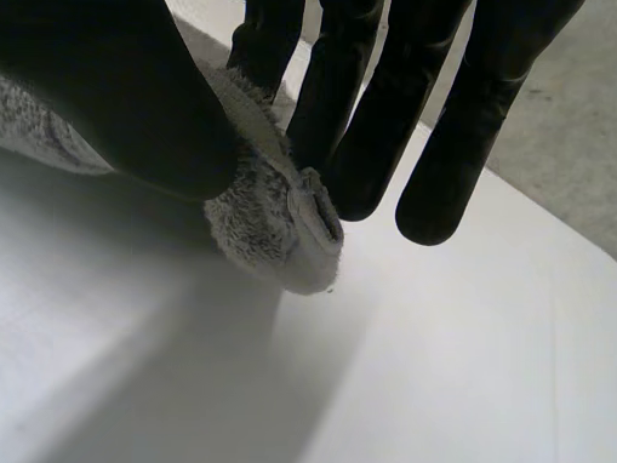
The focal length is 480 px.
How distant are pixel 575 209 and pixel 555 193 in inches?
1.25

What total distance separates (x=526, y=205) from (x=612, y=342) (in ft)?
0.699

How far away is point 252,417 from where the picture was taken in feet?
0.675

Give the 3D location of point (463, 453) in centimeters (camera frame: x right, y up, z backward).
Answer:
(8.1, -11.6, -25.2)

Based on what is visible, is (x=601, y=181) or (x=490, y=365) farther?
(x=601, y=181)

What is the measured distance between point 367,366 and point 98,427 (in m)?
0.143

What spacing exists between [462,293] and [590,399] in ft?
0.377

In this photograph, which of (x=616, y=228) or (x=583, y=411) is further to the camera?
(x=616, y=228)

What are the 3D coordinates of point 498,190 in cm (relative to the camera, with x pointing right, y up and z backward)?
(23.2, 5.0, -59.7)

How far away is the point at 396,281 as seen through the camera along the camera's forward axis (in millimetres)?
336

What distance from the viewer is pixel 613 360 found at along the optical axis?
41.7cm

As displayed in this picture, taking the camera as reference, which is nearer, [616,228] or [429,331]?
[429,331]

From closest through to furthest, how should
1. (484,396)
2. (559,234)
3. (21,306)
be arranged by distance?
(21,306)
(484,396)
(559,234)

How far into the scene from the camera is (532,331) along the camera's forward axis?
38.0 centimetres

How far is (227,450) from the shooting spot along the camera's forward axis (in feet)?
0.623

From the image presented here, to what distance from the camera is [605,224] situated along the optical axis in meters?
0.624

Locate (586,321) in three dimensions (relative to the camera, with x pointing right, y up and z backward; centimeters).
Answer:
(25.2, -8.2, -44.6)

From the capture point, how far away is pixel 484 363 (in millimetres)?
317

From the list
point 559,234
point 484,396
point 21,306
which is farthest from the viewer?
point 559,234

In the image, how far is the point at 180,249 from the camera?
254mm

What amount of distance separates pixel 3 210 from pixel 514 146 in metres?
0.589

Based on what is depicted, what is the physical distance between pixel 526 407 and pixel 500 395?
2.1 centimetres

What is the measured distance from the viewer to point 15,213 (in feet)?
0.706
